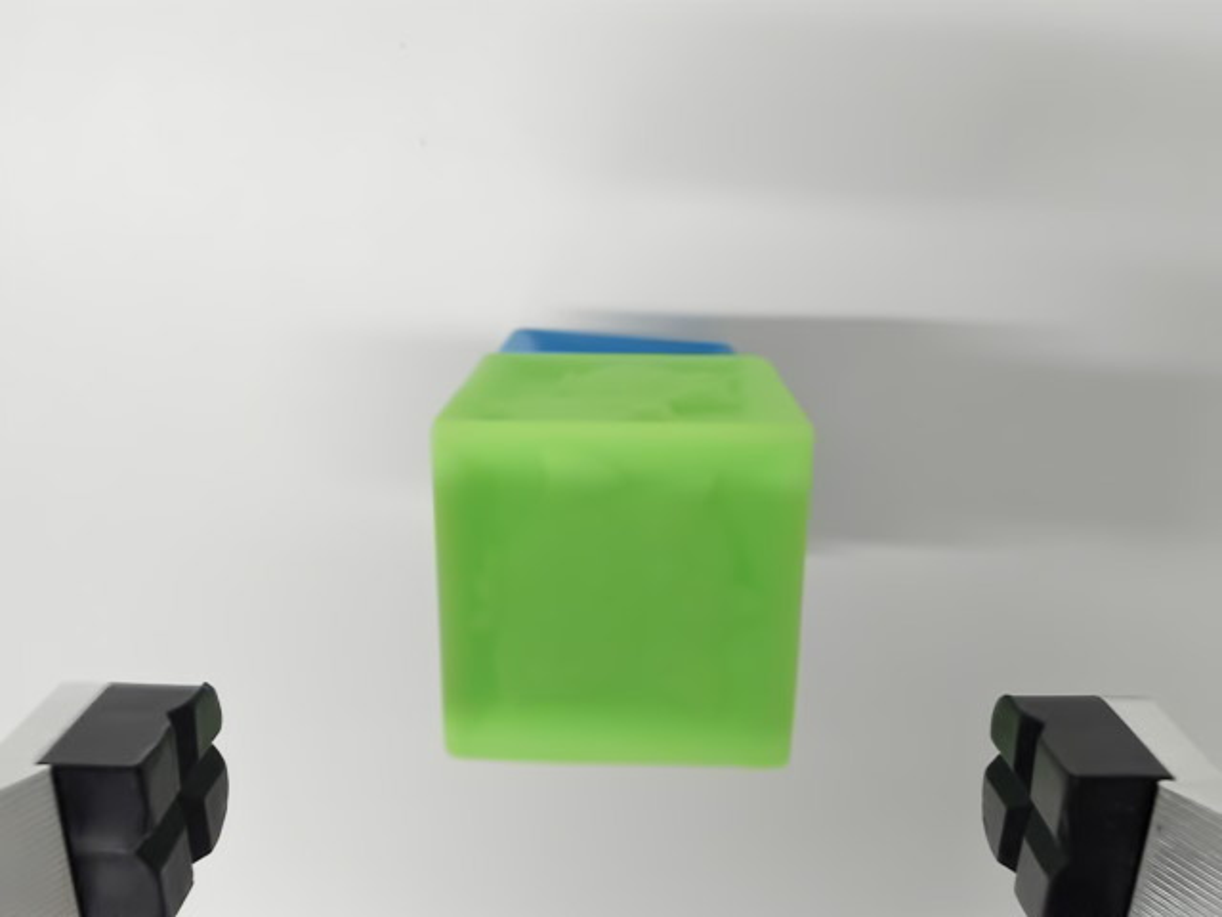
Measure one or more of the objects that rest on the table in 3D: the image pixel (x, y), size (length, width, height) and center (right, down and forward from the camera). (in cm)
1. green cube: [621, 539]; [5.5, 5.2, 10.7]; [0.3, 0.5, 18.9] cm

